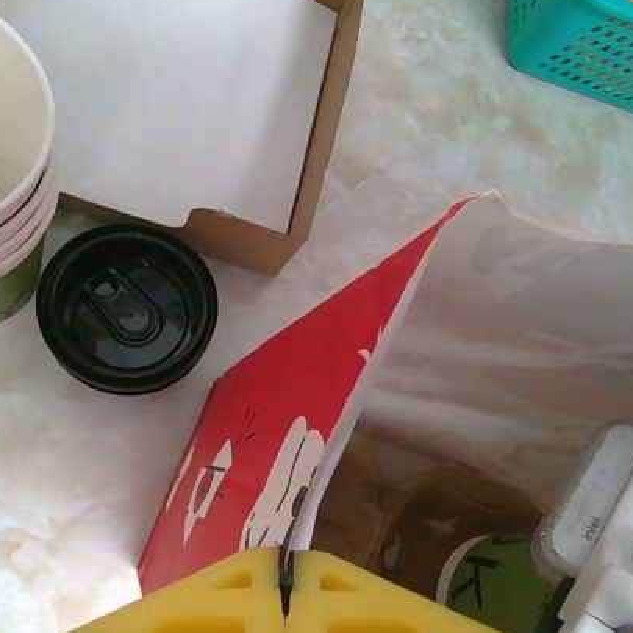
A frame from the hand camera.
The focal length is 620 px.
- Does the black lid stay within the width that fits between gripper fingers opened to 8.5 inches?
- yes
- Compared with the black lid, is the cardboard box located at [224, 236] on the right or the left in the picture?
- right
